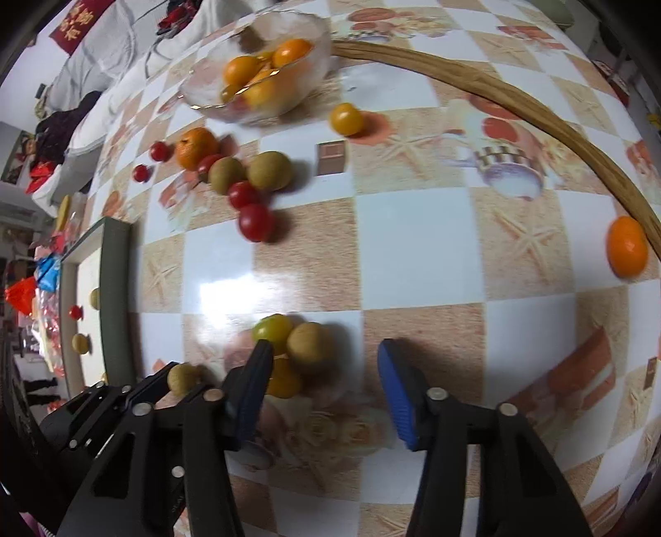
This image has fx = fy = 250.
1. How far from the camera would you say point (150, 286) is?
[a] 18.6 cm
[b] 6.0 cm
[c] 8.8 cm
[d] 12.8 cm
[a] 18.6 cm
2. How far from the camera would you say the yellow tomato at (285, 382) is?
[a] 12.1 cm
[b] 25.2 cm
[a] 12.1 cm
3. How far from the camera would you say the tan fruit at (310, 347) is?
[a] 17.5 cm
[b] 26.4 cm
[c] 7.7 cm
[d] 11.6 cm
[d] 11.6 cm
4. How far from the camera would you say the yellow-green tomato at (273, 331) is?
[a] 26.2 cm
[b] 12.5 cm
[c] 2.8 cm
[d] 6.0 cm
[b] 12.5 cm
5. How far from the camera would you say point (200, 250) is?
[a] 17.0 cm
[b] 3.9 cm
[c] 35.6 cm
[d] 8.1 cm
[a] 17.0 cm
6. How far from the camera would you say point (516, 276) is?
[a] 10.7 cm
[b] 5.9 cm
[a] 10.7 cm
